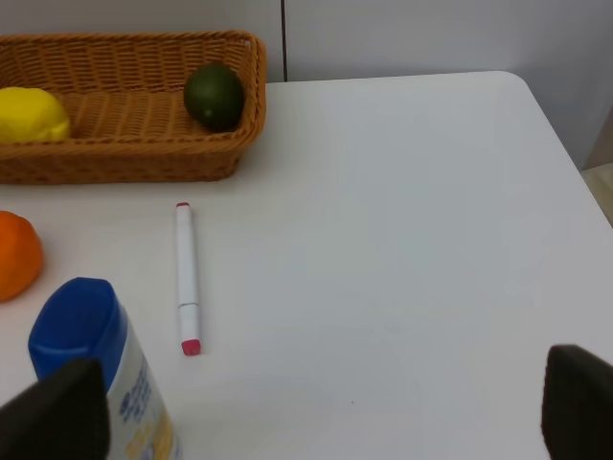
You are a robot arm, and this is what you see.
Which would a lidar pulse from the camera bounce back from sooner: the white blue-capped bottle near column 84, row 326 or the orange near column 16, row 253? -> the white blue-capped bottle
Which direction of camera yaw, right or left, would bring the shallow light orange-brown basket near column 124, row 162 closer to the middle of the image? -> left
Where should a robot be, left or right of the shallow light orange-brown basket near column 124, row 162, to pull it away from the side edge of the picture it's nearest? -> right
If paint floods the photo upward from the bottom, does the white blue-capped bottle near column 84, row 326 stay clear of it longer than the orange near column 16, row 253? -> no
